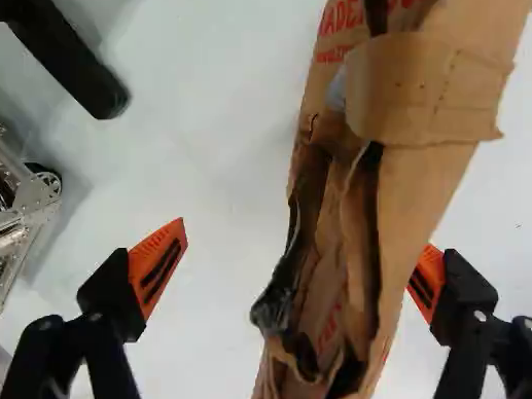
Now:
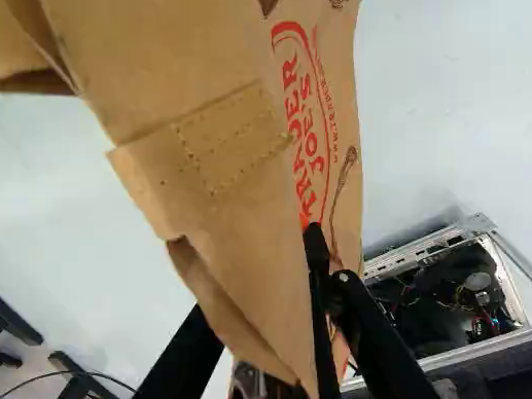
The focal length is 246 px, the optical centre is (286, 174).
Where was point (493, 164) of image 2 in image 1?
out of view
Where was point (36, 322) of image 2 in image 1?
out of view
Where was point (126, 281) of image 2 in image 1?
out of view
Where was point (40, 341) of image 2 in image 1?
out of view
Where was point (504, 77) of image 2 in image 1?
out of view
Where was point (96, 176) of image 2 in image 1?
[172, 331]
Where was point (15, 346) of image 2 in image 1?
out of view
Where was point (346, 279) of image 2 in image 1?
on the gripper
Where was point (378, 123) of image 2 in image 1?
out of view
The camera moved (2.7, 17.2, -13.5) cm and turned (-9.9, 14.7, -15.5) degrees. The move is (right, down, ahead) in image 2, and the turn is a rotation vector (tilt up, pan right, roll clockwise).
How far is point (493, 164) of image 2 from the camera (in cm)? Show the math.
In image 1: out of view, so can't triangulate
Depth ≈ 57.1 cm
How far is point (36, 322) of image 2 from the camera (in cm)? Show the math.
In image 1: out of view, so can't triangulate
Depth ≈ 102.6 cm
